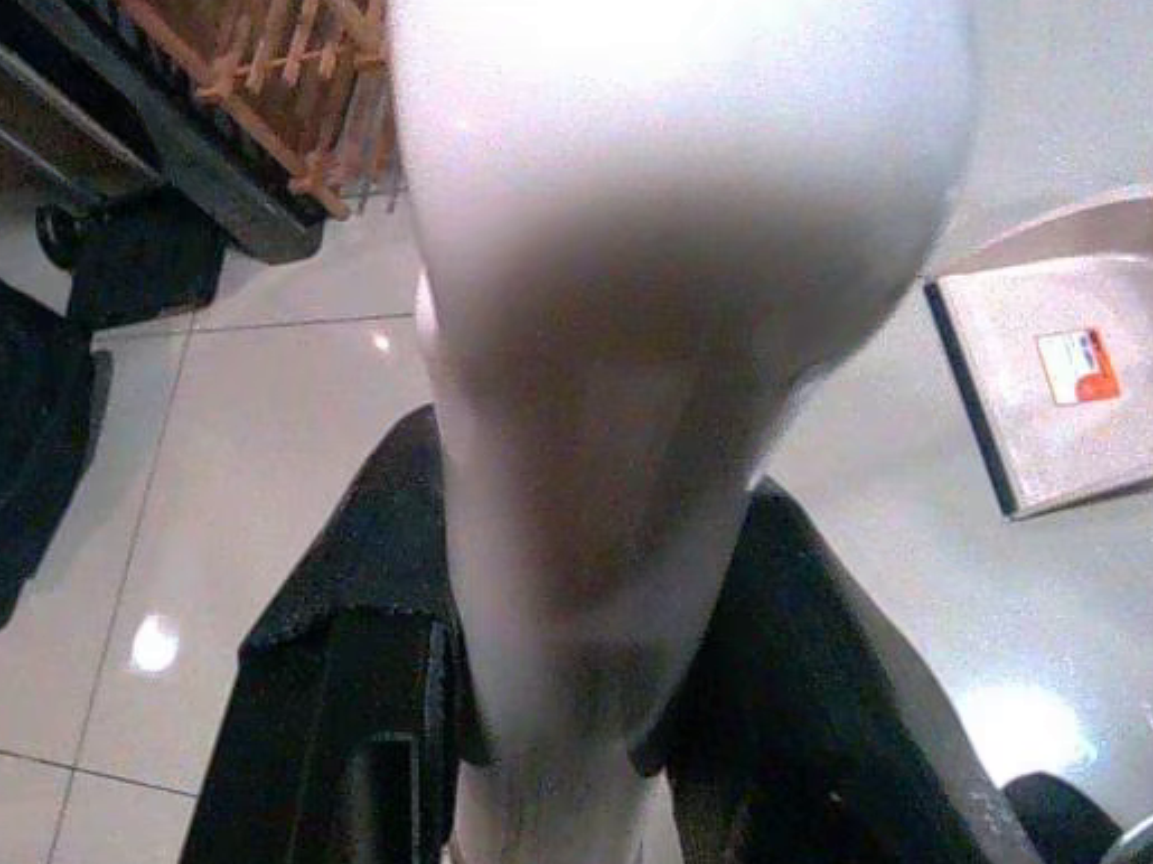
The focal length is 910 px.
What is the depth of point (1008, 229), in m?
0.803
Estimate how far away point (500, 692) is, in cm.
6.7
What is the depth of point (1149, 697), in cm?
65.4
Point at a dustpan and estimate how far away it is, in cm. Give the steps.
Pixel: (1060, 316)
Opposite edges: (1049, 216), (1118, 491)
Span in the image = √((1118 − 1049)² + (491 − 216)²) = 284 px
Real span ≈ 23.1 cm
Distance from the camera = focal length × real span / span in the image = 910 × 23.1 / 284 = 74.0 cm
